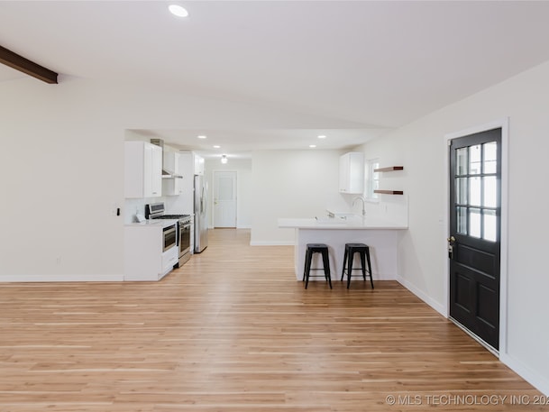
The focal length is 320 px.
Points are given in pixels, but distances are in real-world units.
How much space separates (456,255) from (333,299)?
1.57 metres

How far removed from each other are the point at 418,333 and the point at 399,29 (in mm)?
2751

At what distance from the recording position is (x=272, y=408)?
6.95 feet

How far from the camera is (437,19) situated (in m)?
1.97

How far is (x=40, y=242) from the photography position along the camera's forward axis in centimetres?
493

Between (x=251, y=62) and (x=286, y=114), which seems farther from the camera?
(x=286, y=114)

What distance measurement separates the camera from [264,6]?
217 centimetres

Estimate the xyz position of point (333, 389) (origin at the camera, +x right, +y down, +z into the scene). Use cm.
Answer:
(43, 132, 233)

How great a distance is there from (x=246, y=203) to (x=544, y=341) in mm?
9785

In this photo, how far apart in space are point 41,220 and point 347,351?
4780 millimetres

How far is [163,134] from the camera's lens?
5.57 metres

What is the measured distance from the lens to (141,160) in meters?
4.94

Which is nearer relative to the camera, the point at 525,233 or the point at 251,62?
the point at 525,233

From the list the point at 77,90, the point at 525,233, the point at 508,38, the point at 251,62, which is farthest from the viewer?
the point at 77,90

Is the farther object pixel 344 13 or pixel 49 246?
pixel 49 246

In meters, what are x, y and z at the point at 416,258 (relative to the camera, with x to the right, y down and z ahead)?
(1.94, 0.71, 4.42)

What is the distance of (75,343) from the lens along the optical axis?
3.01 meters

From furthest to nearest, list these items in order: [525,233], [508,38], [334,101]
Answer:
[334,101]
[525,233]
[508,38]

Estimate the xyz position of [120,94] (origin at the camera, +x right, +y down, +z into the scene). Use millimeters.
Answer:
(-2351, -1704, 4924)

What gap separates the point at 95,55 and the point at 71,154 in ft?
5.95

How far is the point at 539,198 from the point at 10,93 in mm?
6548

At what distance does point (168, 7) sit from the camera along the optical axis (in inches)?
95.0

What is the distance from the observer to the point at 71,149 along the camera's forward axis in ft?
16.1
